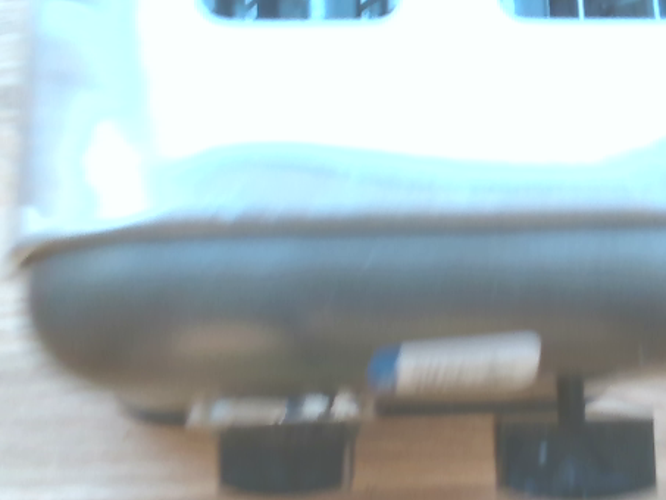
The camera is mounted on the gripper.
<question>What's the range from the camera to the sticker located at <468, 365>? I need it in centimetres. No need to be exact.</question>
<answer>16 cm</answer>
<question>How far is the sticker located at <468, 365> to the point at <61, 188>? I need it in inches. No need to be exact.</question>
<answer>3 in</answer>
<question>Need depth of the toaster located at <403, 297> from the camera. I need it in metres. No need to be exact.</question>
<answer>0.16 m</answer>
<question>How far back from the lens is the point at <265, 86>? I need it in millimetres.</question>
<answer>158 mm</answer>
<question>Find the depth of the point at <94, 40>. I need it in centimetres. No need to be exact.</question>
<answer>16 cm</answer>
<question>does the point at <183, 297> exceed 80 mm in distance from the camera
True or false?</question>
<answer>True</answer>
